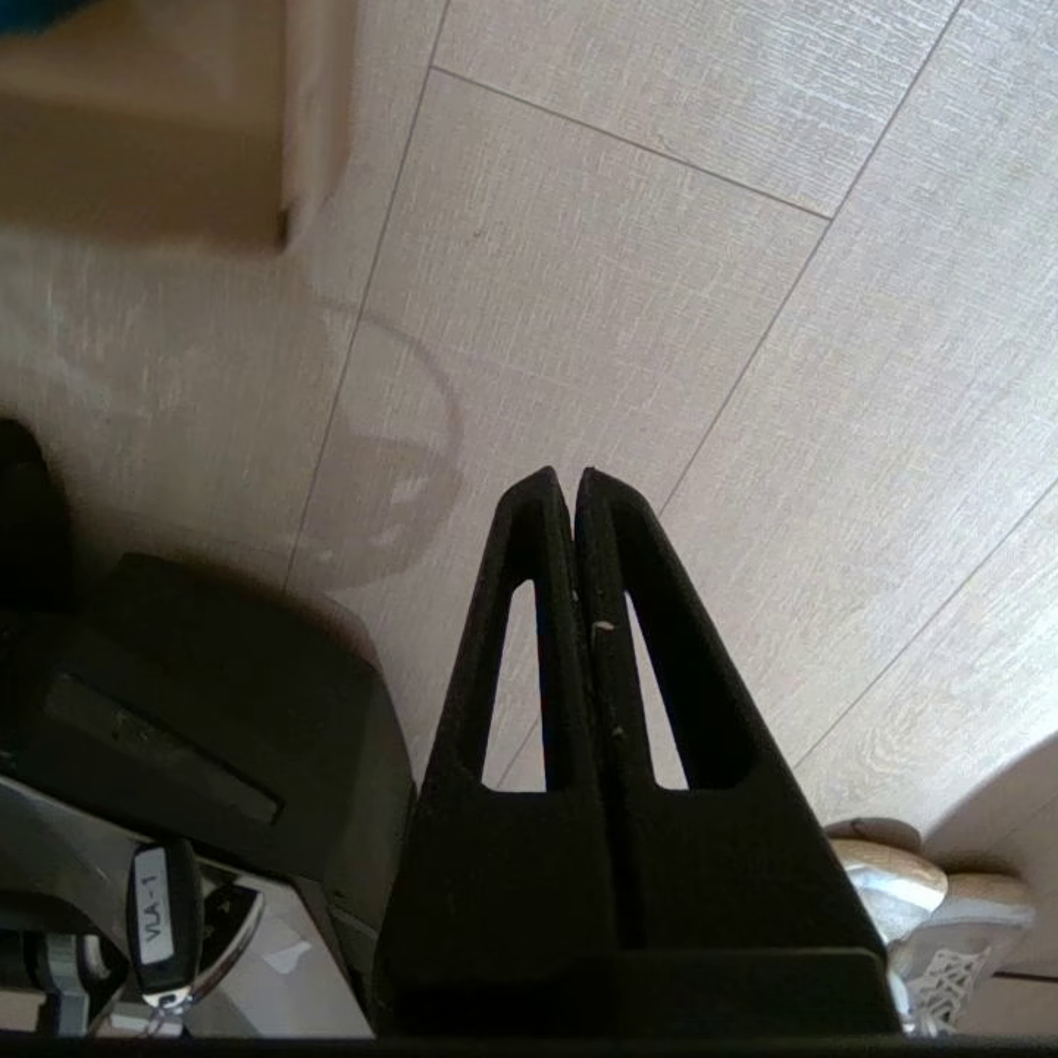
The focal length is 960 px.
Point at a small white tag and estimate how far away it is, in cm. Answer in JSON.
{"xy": [152, 861], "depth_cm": 37.0}
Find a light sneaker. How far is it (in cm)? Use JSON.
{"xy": [954, 949], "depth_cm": 76.4}
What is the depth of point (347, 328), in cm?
49.9
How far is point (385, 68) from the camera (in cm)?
41.9
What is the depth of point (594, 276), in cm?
47.4
